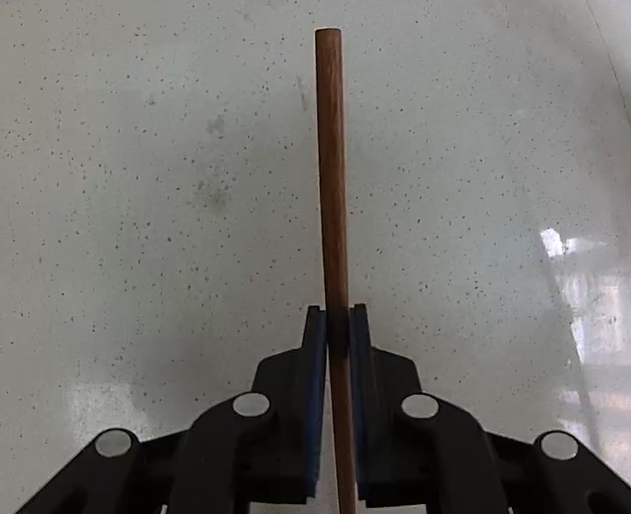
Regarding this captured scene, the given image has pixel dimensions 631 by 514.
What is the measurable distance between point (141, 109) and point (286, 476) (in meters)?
0.163

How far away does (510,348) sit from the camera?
20.8cm

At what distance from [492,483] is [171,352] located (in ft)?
0.454

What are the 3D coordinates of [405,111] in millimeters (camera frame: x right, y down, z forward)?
(44, -72, 208)

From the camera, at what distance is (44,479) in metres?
0.146

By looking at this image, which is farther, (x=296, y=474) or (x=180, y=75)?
(x=180, y=75)

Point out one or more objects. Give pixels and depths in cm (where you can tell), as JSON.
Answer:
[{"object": "white speckled counter", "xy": [62, 200], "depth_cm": 16.3}, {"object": "thicker tapered chopstick", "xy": [329, 164]}]

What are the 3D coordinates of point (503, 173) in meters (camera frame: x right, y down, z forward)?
(0.101, -0.044, 0.219)

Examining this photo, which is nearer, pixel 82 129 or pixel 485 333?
pixel 82 129

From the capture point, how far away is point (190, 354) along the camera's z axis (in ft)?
0.559

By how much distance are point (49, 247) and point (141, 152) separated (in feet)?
0.186

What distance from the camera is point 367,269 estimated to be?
19.3cm

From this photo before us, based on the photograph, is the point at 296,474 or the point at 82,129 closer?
the point at 296,474

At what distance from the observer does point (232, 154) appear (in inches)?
7.24

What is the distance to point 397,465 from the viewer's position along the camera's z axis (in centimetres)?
7.1

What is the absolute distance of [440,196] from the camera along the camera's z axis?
207 millimetres

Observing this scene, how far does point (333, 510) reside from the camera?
177 mm

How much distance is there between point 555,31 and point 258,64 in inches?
8.59
